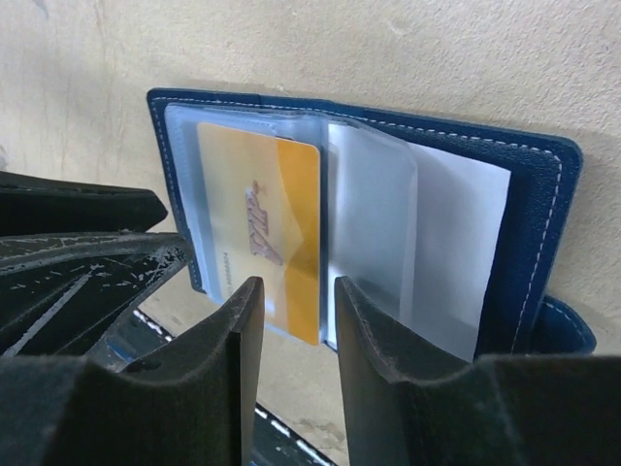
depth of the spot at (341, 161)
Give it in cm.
approx. 13.3 centimeters
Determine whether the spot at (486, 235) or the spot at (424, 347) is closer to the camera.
the spot at (424, 347)
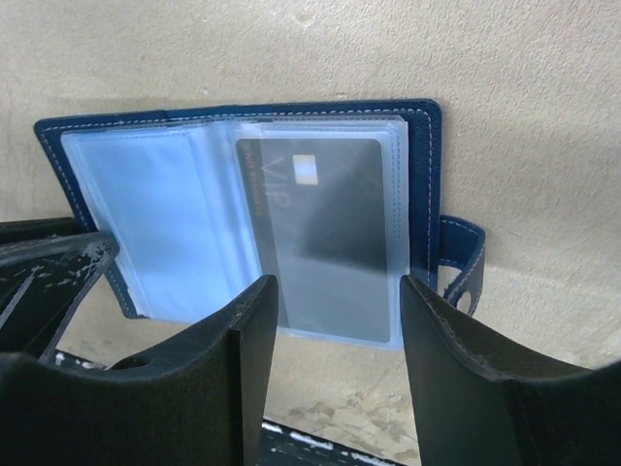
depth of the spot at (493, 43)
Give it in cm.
approx. 12.0 centimeters
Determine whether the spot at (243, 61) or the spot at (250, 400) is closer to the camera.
the spot at (250, 400)
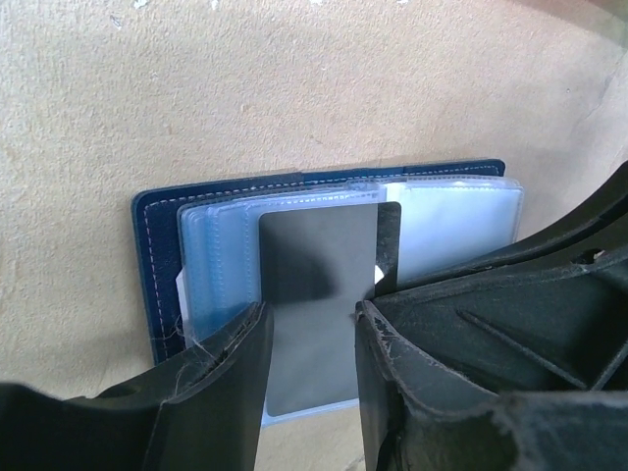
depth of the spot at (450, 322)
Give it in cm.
approx. 15.6 centimeters
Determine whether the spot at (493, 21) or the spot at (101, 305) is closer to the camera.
the spot at (101, 305)
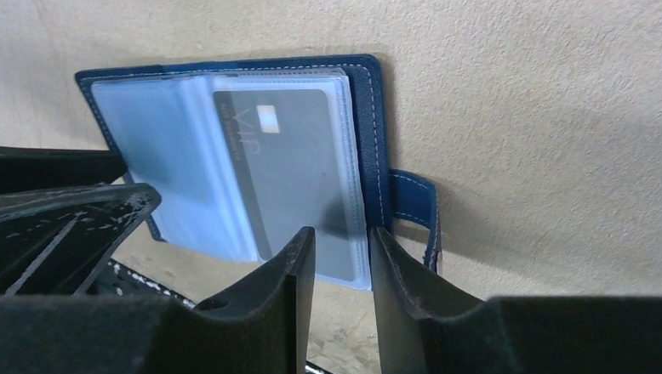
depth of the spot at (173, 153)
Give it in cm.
approx. 17.9 centimeters
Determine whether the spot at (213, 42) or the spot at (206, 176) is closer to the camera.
the spot at (213, 42)
